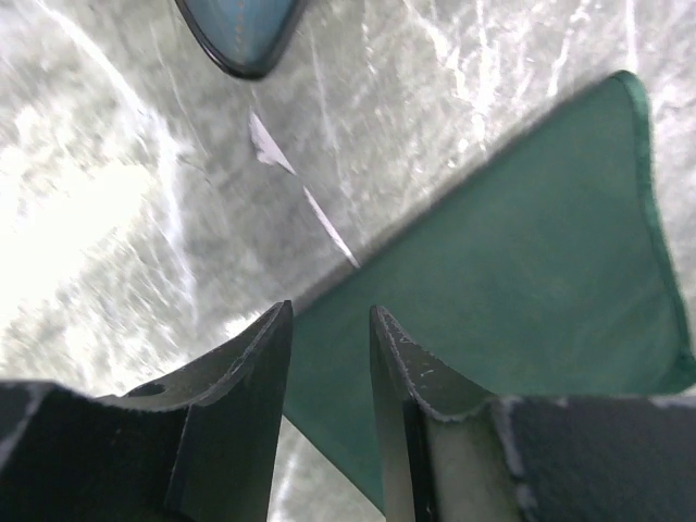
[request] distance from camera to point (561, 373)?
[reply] ~10.6 in
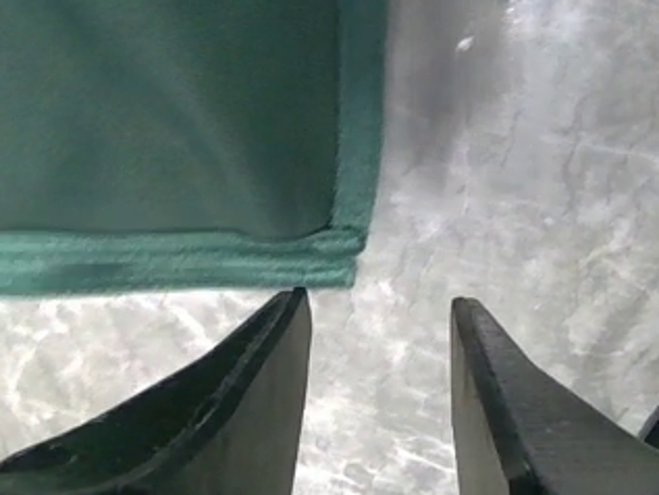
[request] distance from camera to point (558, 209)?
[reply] ~6.6 in
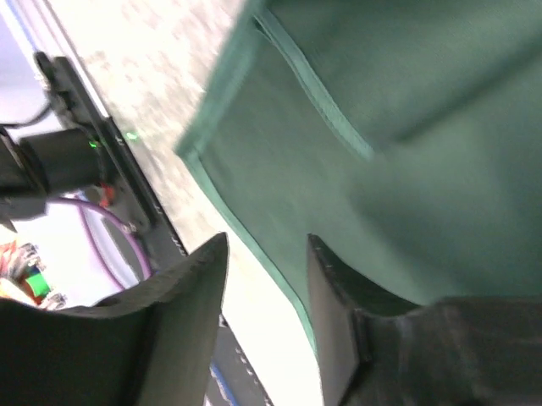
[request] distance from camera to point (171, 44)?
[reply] ~9.4 in
